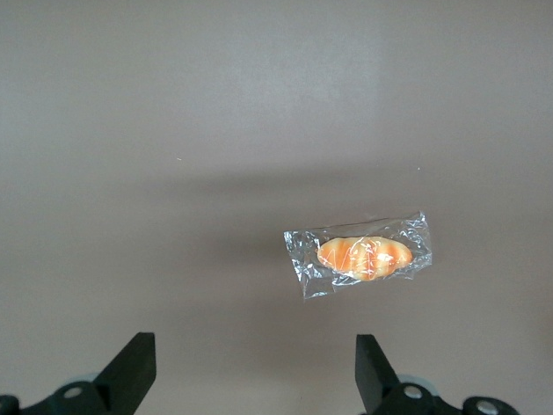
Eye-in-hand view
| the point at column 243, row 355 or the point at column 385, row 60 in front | the point at column 385, row 60 |
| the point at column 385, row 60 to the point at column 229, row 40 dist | 201 millimeters |
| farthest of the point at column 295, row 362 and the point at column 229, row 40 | the point at column 295, row 362 |
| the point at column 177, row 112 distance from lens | 456 millimeters |
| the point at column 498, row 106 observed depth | 449 millimeters |
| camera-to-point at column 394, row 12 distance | 424 millimeters |
